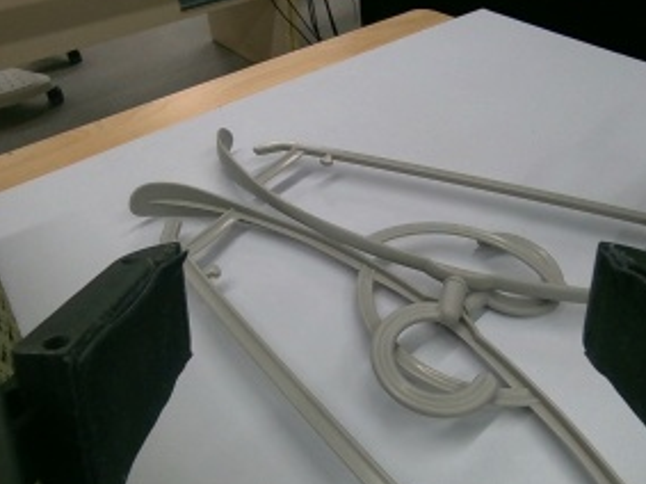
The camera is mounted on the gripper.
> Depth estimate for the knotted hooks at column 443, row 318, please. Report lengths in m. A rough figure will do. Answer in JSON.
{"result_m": 0.27}
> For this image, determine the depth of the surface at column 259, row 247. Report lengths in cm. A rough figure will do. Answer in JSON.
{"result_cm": 33}
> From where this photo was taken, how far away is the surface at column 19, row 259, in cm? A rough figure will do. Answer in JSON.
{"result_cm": 33}
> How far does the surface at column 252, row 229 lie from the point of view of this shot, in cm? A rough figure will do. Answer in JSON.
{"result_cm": 35}
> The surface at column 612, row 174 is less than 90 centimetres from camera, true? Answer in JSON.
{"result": true}
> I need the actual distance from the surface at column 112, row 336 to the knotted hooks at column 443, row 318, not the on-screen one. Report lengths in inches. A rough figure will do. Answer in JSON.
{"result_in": 9}
